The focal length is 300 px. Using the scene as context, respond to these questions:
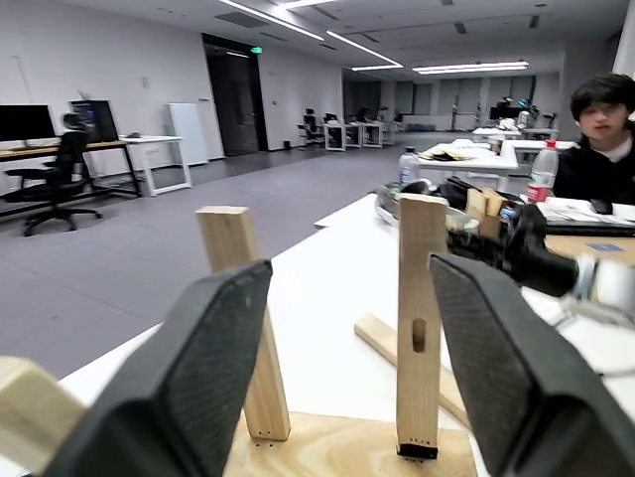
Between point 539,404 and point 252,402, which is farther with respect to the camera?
point 252,402

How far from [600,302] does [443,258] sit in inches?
13.72

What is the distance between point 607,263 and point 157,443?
42.5 centimetres

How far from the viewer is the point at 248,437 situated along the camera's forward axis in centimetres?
28.3

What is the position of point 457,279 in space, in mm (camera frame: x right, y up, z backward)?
(33, -7, -77)

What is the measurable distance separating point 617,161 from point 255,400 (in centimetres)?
145.0

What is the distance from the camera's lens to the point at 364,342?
1.496ft

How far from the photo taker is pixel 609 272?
31.8cm

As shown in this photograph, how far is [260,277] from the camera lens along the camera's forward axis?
90 mm

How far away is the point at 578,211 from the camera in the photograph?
93.3 cm

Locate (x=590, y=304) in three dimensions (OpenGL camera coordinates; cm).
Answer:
(28.3, -5.5, -32.5)

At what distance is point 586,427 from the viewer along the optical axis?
0.045 m

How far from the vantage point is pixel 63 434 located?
4.55 inches

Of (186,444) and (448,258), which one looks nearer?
(186,444)

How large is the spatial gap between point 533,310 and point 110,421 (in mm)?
79

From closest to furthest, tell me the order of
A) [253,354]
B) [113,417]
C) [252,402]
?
[113,417], [253,354], [252,402]

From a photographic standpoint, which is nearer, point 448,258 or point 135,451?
point 135,451

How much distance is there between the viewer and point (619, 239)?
801mm

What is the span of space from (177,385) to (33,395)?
0.104 metres

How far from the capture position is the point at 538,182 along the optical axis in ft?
3.245

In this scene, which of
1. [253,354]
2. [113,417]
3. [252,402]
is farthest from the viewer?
[252,402]

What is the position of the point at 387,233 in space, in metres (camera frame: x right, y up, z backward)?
(0.168, 0.062, -0.884)

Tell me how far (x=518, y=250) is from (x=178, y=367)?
37.9cm
